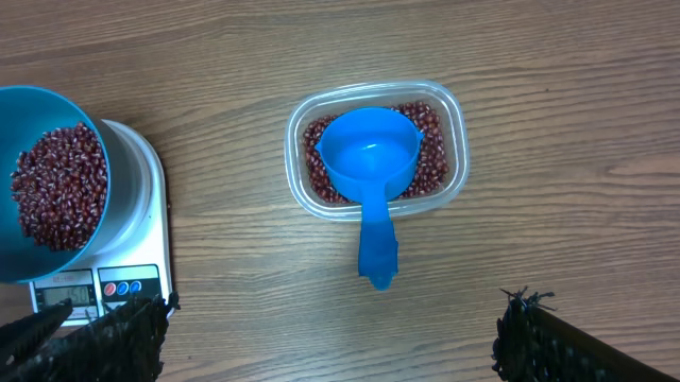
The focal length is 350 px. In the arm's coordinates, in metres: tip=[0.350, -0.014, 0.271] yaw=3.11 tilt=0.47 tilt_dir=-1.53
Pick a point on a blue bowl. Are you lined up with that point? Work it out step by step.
Blue bowl: pixel (36, 111)
Where the gripper would land: (347, 231)
Error right in the image ≈ -0.298 m
Error up in the image ≈ 0.115 m
Image right, in the arm's axes = (cos(yaw), sin(yaw)) = (cos(3.11), sin(3.11)) = (-1.000, 0.032)
Image up, in the arm's axes = (-sin(yaw), cos(yaw)) = (-0.032, -1.000)
Move = error right × image right + error up × image up = -0.298 × (-1.000, 0.032) + 0.115 × (-0.032, -1.000) = (0.294, -0.125) m
New position = tip + move = (0.350, -0.014) + (0.294, -0.125) = (0.644, -0.139) m
Length of the move = √(0.294² + (-0.125)²) = 0.319 m
Lined up (within 0.02 m)? 0.319 ≥ 0.02, so no
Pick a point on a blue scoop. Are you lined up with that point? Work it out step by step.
Blue scoop: pixel (369, 143)
Where the gripper would land: (347, 231)
Error right in the image ≈ 0.020 m
Error up in the image ≈ 0.088 m
Image right, in the arm's axes = (cos(yaw), sin(yaw)) = (cos(3.11), sin(3.11)) = (-1.000, 0.032)
Image up, in the arm's axes = (-sin(yaw), cos(yaw)) = (-0.032, -1.000)
Move = error right × image right + error up × image up = 0.020 × (-1.000, 0.032) + 0.088 × (-0.032, -1.000) = (-0.023, -0.087) m
New position = tip + move = (0.350, -0.014) + (-0.023, -0.087) = (0.327, -0.101) m
Length of the move = √((-0.023)² + (-0.087)²) = 0.090 m
Lined up (within 0.02 m)? 0.090 ≥ 0.02, so no
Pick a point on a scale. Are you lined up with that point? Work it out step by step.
Scale: pixel (121, 272)
Where the gripper would land: (347, 231)
Error right in the image ≈ -0.242 m
Error up in the image ≈ -0.046 m
Image right, in the arm's axes = (cos(yaw), sin(yaw)) = (cos(3.11), sin(3.11)) = (-1.000, 0.032)
Image up, in the arm's axes = (-sin(yaw), cos(yaw)) = (-0.032, -1.000)
Move = error right × image right + error up × image up = -0.242 × (-1.000, 0.032) + (-0.046) × (-0.032, -1.000) = (0.243, 0.038) m
New position = tip + move = (0.350, -0.014) + (0.243, 0.038) = (0.593, 0.024) m
Length of the move = √(0.243² + 0.038²) = 0.246 m
Lined up (within 0.02 m)? 0.246 ≥ 0.02, so no
